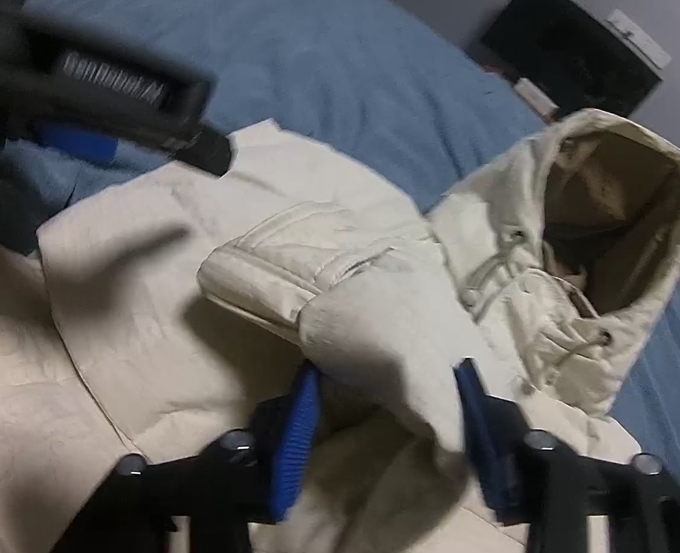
Determine whether point (216, 236) is positioned at a distance of less than 300 millimeters from the camera.
yep
Determine whether point (385, 150) is positioned at a distance of less than 970 millimeters from the camera.
yep
Determine whether point (399, 94) is positioned at a distance of less than 200 millimeters from the camera.
nope
Determine whether point (139, 40) is positioned at a distance of less than 160 millimeters from the camera.
nope
Determine whether point (246, 52) is positioned at a distance of less than 200 millimeters from the camera.
nope
Determine whether point (300, 92) is positioned at a distance of less than 920 millimeters from the camera.
yep
Say the depth of point (535, 499). Tell me briefly.
Point (535, 499) appears at a camera distance of 57 millimeters.
